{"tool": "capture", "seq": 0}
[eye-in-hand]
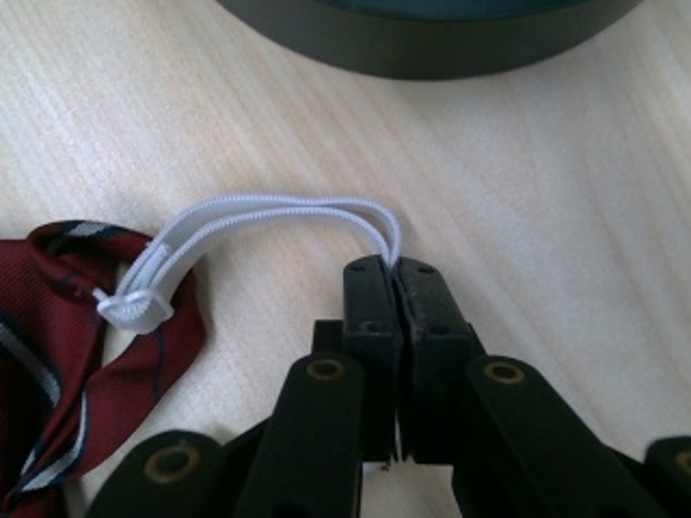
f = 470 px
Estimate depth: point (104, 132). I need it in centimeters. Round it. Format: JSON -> {"estimate_cm": 11}
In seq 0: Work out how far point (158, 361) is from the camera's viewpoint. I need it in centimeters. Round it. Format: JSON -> {"estimate_cm": 10}
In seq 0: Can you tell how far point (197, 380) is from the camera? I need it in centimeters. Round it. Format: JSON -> {"estimate_cm": 11}
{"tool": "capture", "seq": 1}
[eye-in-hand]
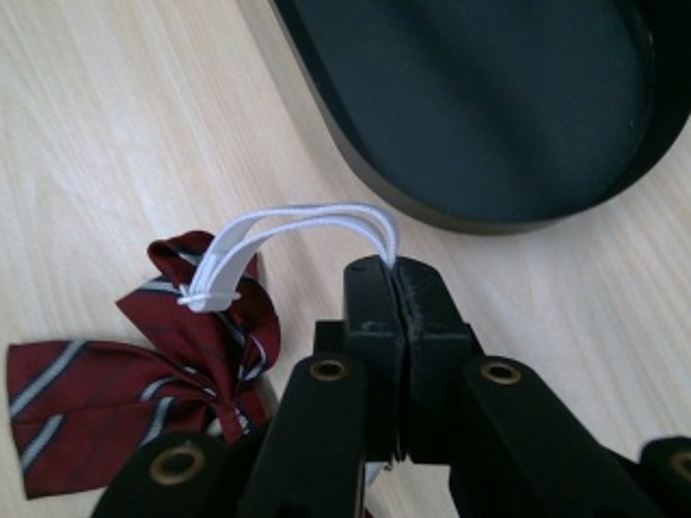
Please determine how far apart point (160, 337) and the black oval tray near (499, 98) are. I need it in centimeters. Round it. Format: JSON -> {"estimate_cm": 18}
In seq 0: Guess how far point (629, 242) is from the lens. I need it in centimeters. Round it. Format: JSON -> {"estimate_cm": 11}
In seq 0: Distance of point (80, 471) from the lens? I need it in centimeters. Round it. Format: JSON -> {"estimate_cm": 10}
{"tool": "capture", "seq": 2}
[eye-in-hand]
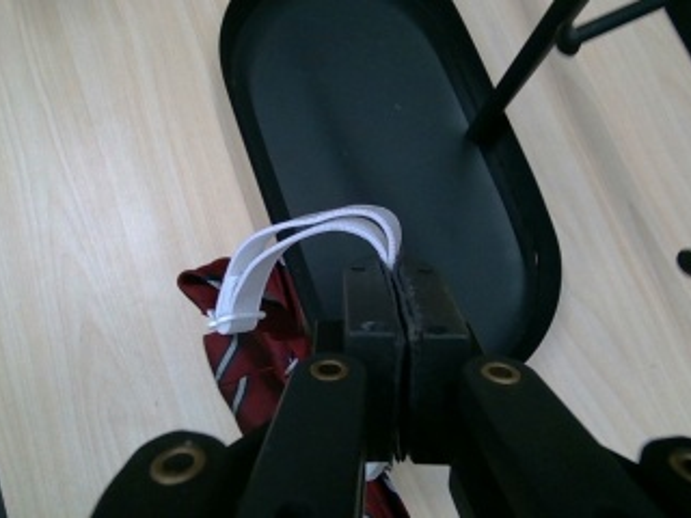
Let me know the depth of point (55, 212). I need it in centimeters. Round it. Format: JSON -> {"estimate_cm": 29}
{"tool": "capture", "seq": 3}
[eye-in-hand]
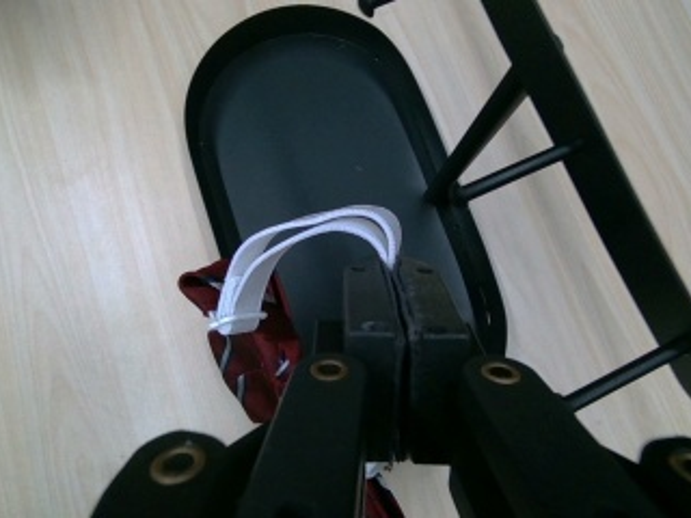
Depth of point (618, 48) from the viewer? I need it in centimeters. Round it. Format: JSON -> {"estimate_cm": 35}
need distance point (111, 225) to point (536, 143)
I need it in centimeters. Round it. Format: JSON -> {"estimate_cm": 30}
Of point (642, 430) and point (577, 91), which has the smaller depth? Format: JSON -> {"estimate": "point (577, 91)"}
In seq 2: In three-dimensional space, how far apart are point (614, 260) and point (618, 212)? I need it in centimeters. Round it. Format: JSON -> {"estimate_cm": 3}
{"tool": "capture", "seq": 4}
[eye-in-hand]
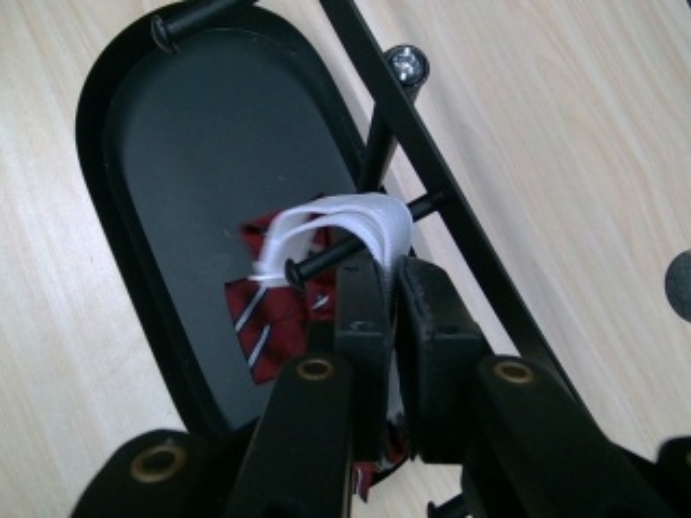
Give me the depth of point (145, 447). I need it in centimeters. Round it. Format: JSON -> {"estimate_cm": 6}
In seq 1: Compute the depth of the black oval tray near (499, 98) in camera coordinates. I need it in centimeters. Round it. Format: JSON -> {"estimate_cm": 21}
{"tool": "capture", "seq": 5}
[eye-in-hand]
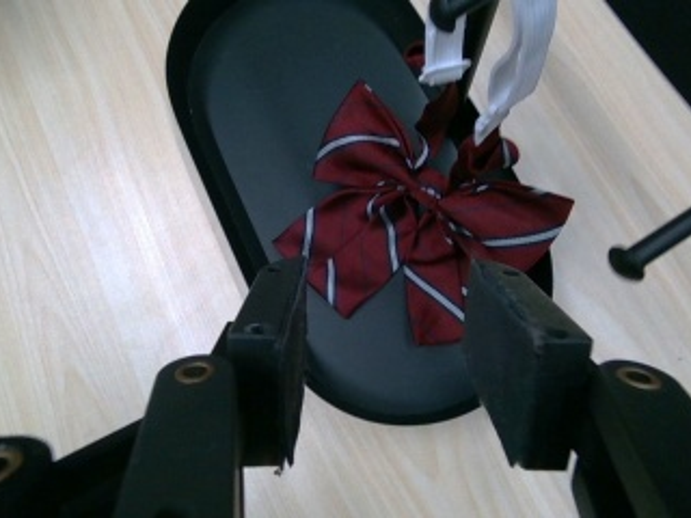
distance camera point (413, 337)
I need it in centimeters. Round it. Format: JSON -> {"estimate_cm": 26}
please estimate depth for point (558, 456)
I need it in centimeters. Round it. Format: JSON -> {"estimate_cm": 7}
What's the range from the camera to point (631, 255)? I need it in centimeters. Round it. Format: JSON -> {"estimate_cm": 9}
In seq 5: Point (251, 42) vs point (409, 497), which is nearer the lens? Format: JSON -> {"estimate": "point (409, 497)"}
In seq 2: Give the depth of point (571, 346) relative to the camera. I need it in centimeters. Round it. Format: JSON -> {"estimate_cm": 29}
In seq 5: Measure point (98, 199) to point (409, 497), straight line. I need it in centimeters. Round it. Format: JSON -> {"estimate_cm": 26}
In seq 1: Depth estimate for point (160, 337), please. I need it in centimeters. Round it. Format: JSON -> {"estimate_cm": 19}
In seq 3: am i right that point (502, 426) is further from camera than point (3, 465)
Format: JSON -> {"estimate": false}
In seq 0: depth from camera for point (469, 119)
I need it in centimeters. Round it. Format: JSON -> {"estimate_cm": 11}
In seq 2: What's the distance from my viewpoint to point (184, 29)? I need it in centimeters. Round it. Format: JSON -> {"estimate_cm": 32}
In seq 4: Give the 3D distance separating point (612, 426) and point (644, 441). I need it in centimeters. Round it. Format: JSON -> {"estimate_cm": 2}
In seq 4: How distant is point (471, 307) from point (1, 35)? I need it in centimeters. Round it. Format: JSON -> {"estimate_cm": 35}
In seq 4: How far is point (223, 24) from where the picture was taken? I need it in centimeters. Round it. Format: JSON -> {"estimate_cm": 29}
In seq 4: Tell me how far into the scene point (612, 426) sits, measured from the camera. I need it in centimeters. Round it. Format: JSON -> {"estimate_cm": 29}
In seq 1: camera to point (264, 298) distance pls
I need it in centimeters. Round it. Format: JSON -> {"estimate_cm": 19}
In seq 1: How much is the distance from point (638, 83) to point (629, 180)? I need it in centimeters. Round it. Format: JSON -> {"estimate_cm": 6}
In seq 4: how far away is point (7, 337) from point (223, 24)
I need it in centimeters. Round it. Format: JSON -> {"estimate_cm": 23}
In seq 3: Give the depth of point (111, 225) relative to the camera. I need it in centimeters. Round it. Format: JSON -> {"estimate_cm": 31}
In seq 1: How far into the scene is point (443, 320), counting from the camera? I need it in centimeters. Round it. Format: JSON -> {"estimate_cm": 8}
